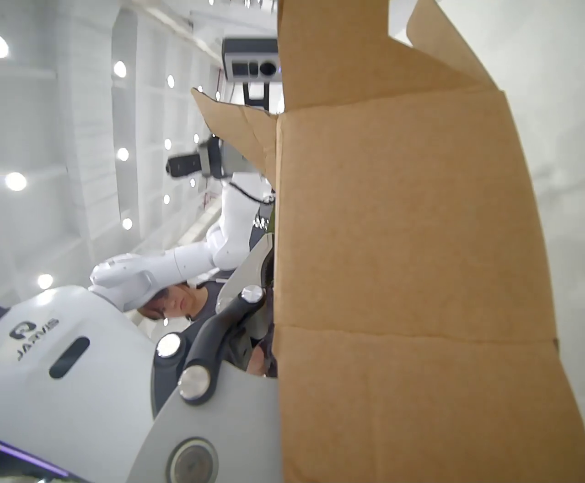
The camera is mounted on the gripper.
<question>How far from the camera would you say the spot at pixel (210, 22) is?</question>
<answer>Around 4348 millimeters.</answer>
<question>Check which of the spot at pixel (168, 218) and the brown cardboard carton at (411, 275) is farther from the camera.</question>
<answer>The spot at pixel (168, 218).</answer>
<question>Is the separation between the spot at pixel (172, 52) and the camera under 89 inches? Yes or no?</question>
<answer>No.</answer>
